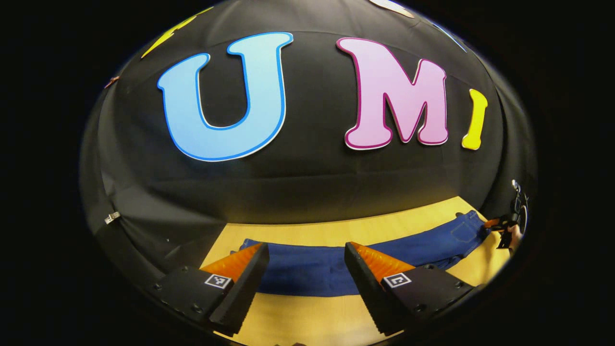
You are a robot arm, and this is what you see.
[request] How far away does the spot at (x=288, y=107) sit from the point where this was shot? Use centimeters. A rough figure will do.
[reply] The spot at (x=288, y=107) sits about 24 cm away.
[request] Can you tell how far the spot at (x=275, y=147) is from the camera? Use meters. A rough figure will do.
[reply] Roughly 0.29 m.
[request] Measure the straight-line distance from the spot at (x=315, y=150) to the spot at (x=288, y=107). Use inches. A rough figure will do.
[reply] Straight line: 4 in.
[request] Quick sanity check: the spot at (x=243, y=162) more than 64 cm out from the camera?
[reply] no
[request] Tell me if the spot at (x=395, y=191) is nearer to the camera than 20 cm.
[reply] no
